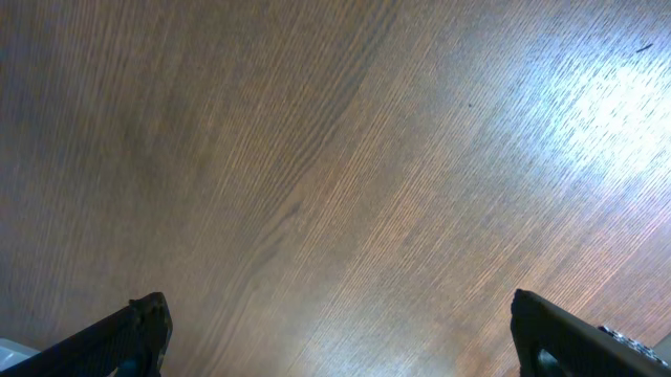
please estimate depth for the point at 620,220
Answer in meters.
0.293 meters
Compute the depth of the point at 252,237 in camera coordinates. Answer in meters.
0.313 meters
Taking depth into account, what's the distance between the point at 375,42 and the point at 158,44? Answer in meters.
0.165 meters
